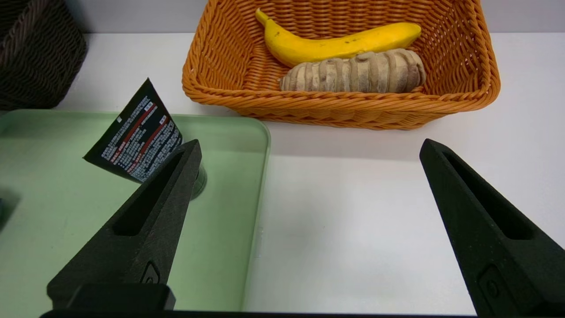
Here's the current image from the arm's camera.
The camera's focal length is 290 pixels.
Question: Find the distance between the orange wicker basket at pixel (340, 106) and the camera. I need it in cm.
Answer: 25.6 cm

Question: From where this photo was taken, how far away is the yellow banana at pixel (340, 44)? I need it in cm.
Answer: 33.6 cm

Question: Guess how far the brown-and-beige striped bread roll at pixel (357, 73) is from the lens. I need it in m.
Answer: 0.282 m

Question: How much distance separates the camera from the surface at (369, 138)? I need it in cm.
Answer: 33.9 cm

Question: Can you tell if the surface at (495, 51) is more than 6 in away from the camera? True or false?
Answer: True

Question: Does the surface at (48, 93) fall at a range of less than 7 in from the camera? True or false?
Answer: False

